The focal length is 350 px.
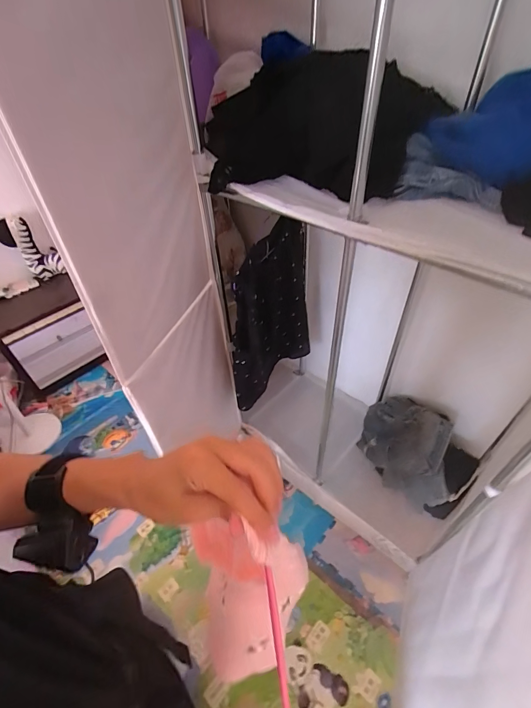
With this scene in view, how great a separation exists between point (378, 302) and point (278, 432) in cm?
69.7

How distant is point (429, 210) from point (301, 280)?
57.2 centimetres

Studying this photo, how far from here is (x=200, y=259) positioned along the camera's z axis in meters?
0.89

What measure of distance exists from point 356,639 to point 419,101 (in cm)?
142.2

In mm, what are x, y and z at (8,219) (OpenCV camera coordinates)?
(-1217, -637, 1656)

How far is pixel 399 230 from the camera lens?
579mm

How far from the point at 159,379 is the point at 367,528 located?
2.866 ft

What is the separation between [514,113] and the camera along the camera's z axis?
0.61 meters

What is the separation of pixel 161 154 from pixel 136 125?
0.10 meters

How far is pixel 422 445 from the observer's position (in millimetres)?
1170

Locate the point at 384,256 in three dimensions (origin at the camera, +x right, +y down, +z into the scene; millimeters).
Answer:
(374, -307, 1099)

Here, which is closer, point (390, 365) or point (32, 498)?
point (32, 498)

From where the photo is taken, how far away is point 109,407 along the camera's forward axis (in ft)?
5.70

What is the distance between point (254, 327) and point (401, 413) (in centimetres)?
61.6

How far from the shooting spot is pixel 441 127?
716mm

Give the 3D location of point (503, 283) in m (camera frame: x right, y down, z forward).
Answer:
(0.325, -0.097, 0.477)

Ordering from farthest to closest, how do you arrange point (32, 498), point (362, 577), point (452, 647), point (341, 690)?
point (362, 577) → point (341, 690) → point (452, 647) → point (32, 498)

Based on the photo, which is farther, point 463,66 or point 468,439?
point 468,439

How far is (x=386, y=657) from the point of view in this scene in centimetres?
103.4

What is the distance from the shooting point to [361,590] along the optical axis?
1164 mm

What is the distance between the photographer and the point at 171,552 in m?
1.28

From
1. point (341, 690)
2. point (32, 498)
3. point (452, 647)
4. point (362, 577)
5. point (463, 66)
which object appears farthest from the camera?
point (362, 577)

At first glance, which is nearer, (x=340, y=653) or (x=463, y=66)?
(x=463, y=66)
